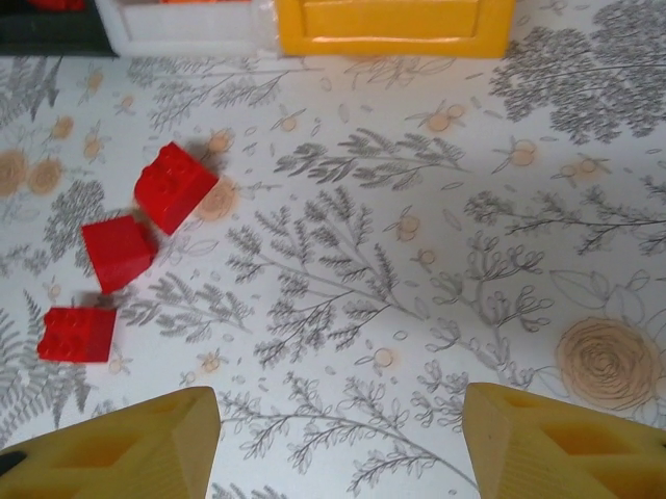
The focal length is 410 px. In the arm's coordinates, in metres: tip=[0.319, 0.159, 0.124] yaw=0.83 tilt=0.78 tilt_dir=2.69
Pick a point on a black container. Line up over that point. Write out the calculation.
Black container: at (31, 31)
Going straight down, the gripper lands at: (402, 388)
Error right in the picture ≈ -0.223 m
Error up in the picture ≈ 0.227 m
Picture right, in the arm's axes = (cos(yaw), sin(yaw)) = (cos(0.83), sin(0.83)) = (0.675, 0.738)
Picture up, in the arm's axes = (-sin(yaw), cos(yaw)) = (-0.738, 0.675)
Move = error right × picture right + error up × picture up = -0.223 × (0.675, 0.738) + 0.227 × (-0.738, 0.675) = (-0.318, -0.011) m
Goal = tip + move = (0.319, 0.159) + (-0.318, -0.011) = (0.001, 0.148) m
Distance to move = √((-0.318)² + (-0.011)²) = 0.318 m
Lined up already (within 0.02 m)? 0.318 ≥ 0.02, so no
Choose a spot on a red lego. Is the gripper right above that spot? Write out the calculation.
Red lego: at (172, 184)
Going straight down, the gripper lands at: (402, 388)
Error right in the picture ≈ -0.122 m
Error up in the picture ≈ 0.114 m
Picture right, in the arm's axes = (cos(yaw), sin(yaw)) = (cos(0.83), sin(0.83)) = (0.675, 0.738)
Picture up, in the arm's axes = (-sin(yaw), cos(yaw)) = (-0.738, 0.675)
Move = error right × picture right + error up × picture up = -0.122 × (0.675, 0.738) + 0.114 × (-0.738, 0.675) = (-0.166, -0.013) m
Goal = tip + move = (0.319, 0.159) + (-0.166, -0.013) = (0.153, 0.146) m
Distance to move = √((-0.166)² + (-0.013)²) = 0.167 m
Lined up (within 0.02 m)? 0.167 ≥ 0.02, so no
